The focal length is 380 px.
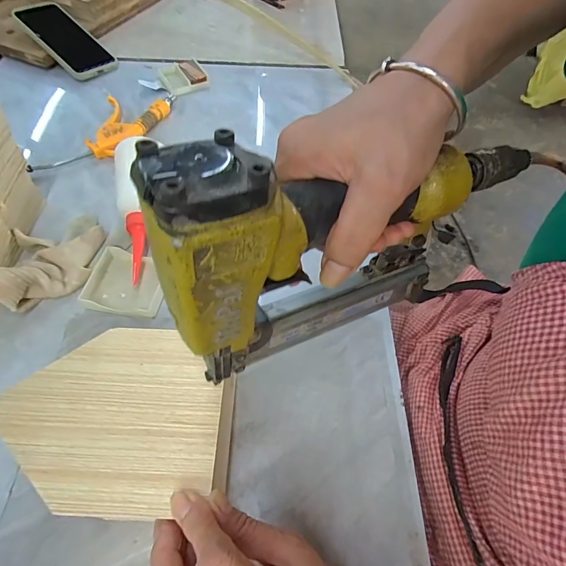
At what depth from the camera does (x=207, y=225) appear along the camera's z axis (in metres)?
0.136

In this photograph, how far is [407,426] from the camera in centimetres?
34.0

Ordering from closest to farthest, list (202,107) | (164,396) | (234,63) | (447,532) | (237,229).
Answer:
1. (237,229)
2. (164,396)
3. (447,532)
4. (202,107)
5. (234,63)

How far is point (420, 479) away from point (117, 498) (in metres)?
0.241

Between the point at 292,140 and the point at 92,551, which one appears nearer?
the point at 292,140

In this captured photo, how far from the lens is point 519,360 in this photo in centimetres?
22.0

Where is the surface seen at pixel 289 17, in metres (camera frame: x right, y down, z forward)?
(0.013, -0.528, 0.761)

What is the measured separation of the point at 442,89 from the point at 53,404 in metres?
0.289

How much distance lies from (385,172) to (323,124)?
3.7 cm

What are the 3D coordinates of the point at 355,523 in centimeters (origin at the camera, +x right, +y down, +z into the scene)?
(5.5, 18.2, 29.0)

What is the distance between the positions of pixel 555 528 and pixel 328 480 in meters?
0.162

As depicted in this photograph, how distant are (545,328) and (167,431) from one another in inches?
9.11

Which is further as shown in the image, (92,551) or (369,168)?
(92,551)

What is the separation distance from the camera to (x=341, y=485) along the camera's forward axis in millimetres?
304

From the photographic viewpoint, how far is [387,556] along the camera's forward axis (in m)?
0.280

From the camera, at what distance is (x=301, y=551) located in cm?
21.5

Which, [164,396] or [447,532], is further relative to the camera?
[447,532]

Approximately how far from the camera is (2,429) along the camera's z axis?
0.787 feet

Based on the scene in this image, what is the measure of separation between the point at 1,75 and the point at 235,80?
380 mm

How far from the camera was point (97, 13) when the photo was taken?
0.683 m

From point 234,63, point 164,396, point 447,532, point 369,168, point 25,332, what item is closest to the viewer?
point 369,168

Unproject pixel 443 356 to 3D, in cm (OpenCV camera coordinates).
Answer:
(15.1, 6.9, 35.9)

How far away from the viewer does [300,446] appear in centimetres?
31.8
